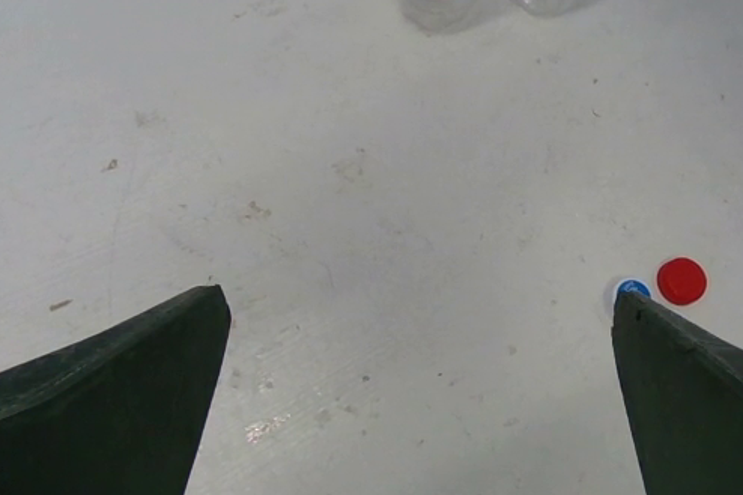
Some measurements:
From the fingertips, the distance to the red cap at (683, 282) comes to 34.3 cm.
